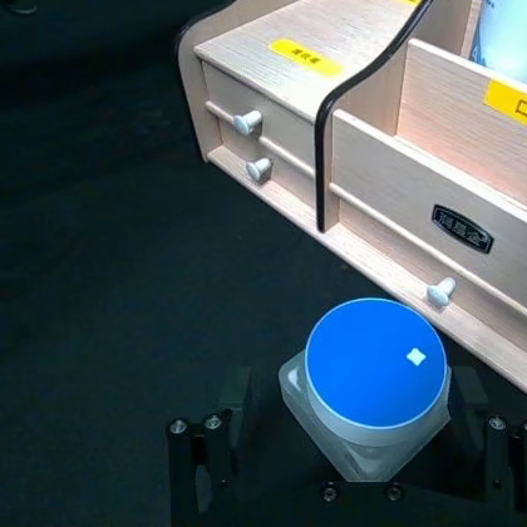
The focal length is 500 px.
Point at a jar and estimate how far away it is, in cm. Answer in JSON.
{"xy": [375, 382], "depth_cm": 18.1}
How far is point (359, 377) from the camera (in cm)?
18.2
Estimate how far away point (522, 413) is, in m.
0.228
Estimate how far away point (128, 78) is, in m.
0.417
